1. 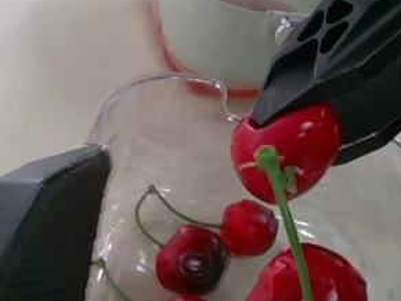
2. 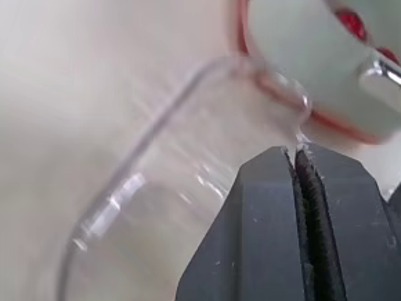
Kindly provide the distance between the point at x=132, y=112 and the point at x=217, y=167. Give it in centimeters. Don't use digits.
five centimetres
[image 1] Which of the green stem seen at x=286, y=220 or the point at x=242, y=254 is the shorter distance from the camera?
the green stem seen at x=286, y=220
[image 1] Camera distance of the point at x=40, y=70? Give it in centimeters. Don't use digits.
thirty-four centimetres
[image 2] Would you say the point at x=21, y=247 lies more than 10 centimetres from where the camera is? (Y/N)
Y
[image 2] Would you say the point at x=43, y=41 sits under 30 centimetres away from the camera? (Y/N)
Y
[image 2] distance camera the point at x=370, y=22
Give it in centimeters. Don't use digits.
forty-two centimetres
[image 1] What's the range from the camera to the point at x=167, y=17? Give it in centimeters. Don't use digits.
thirty-four centimetres
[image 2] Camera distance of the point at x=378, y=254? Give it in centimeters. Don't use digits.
six centimetres
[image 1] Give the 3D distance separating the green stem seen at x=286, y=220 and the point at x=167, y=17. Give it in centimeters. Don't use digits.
twenty-four centimetres
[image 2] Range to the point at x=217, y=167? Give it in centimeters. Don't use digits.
twenty-eight centimetres
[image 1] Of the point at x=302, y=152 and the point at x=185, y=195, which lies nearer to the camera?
the point at x=302, y=152
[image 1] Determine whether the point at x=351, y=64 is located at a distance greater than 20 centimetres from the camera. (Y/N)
N
